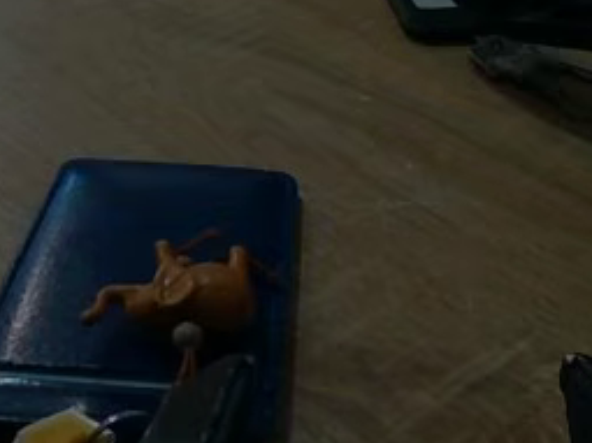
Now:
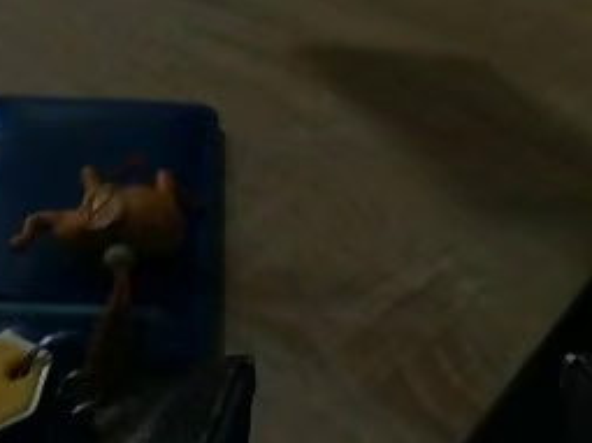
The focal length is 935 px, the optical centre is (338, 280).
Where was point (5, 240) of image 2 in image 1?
[79, 310]
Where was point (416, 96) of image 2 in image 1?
[500, 164]
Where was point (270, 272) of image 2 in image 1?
[341, 349]
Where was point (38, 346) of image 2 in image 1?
[102, 426]
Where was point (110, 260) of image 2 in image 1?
[178, 338]
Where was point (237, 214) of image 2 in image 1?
[311, 286]
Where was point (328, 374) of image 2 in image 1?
out of view
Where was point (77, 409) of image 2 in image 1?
out of view
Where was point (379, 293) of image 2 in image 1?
[452, 375]
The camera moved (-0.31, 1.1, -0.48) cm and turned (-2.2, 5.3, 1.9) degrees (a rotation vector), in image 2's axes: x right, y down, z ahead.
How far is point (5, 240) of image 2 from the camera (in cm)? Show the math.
Match in image 1: (79, 310)
Lens distortion: small
Corrected for the turn = (79, 310) rotated by (2.2, -5.3, -1.9) degrees = (-16, 285)
Shift in y = 285 - 240 = 45 px
Pixels from centre = 285 - 280 = 5 px
Depth = (focal length × move down - pixels from centre × move ahead) / shift = (935 × 1.1 - 5 × (-0.48)) / 45 = (1028.5 - (-2.4)) / 45 = 1030.9 / 45 = 22.9 cm
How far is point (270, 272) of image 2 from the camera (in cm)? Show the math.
Match in image 1: (341, 349)
Lens distortion: small
Corrected for the turn = (341, 349) rotated by (2.2, -5.3, -1.9) degrees = (256, 314)
Shift in y = 314 - 272 = 42 px
Pixels from centre = 314 - 280 = 34 px
Depth = (focal length × move down - pixels from centre × move ahead) / shift = (935 × 1.1 - 34 × (-0.48)) / 42 = (1028.5 - (-16.32)) / 42 = 1044.82 / 42 = 24.9 cm
